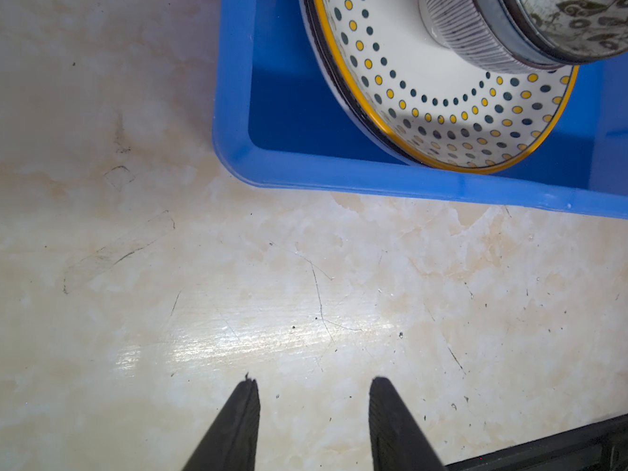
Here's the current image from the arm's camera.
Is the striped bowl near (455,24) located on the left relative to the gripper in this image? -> No
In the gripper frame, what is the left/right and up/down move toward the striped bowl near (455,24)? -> 74 millimeters right, then 99 millimeters up
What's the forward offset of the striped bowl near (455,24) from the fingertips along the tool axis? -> Approx. 117 millimeters
